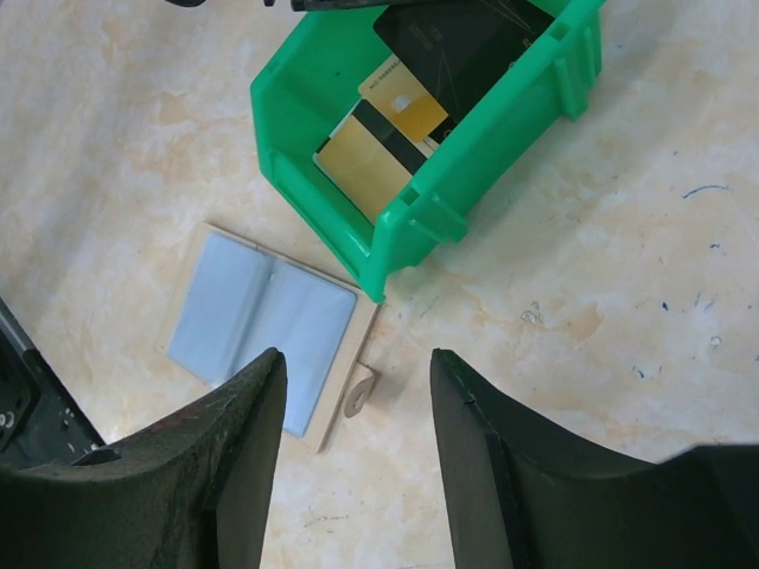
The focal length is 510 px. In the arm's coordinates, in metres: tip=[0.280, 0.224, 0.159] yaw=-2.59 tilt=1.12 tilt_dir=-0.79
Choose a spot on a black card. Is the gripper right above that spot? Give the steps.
Black card: pixel (459, 40)
Where the gripper would land: (477, 375)
Error right in the image ≈ 0.013 m (measured parallel to the ground, though from here the point appears left of the landing spot)
Error up in the image ≈ 0.157 m
Image right, in the arm's axes = (cos(yaw), sin(yaw)) = (cos(-2.59), sin(-2.59)) = (-0.852, -0.524)
Image up, in the arm's axes = (-sin(yaw), cos(yaw)) = (0.524, -0.852)
Move = error right × image right + error up × image up = 0.013 × (-0.852, -0.524) + 0.157 × (0.524, -0.852) = (0.071, -0.141) m
Target = tip + move = (0.280, 0.224) + (0.071, -0.141) = (0.351, 0.083) m
Distance to move = √(0.071² + (-0.141)²) = 0.158 m
Lined up (within 0.02 m)? 0.158 ≥ 0.02, so no
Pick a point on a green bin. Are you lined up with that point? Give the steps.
Green bin: pixel (333, 50)
Where the gripper would land: (477, 375)
Error right in the image ≈ -0.056 m
Error up in the image ≈ 0.173 m
Image right, in the arm's axes = (cos(yaw), sin(yaw)) = (cos(-2.59), sin(-2.59)) = (-0.852, -0.524)
Image up, in the arm's axes = (-sin(yaw), cos(yaw)) = (0.524, -0.852)
Move = error right × image right + error up × image up = -0.056 × (-0.852, -0.524) + 0.173 × (0.524, -0.852) = (0.138, -0.118) m
Target = tip + move = (0.280, 0.224) + (0.138, -0.118) = (0.418, 0.106) m
Distance to move = √(0.138² + (-0.118)²) = 0.182 m
Lined up (within 0.02 m)? 0.182 ≥ 0.02, so no
